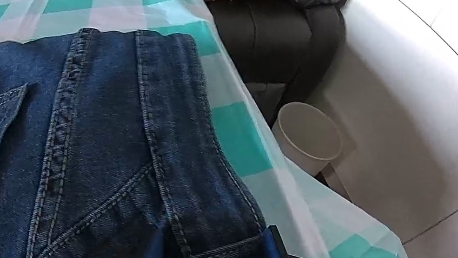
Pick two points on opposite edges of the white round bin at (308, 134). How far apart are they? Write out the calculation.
Physical size ~ 21.5 cm
Opposite edges: (278, 112), (336, 159)
Apparent size = sqrt((336 - 278)**2 + (159 - 112)**2) = 75 px
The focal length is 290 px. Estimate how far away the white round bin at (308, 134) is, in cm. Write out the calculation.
Depth = focal length * physical size / apparent size = 290 * 21.5 / 75 = 83.1 cm
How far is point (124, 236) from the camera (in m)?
0.113
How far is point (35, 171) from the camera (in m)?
0.113
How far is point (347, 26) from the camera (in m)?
0.722
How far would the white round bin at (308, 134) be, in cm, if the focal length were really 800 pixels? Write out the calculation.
Depth = focal length * physical size / apparent size = 800 * 21.5 / 75 = 229.3 cm
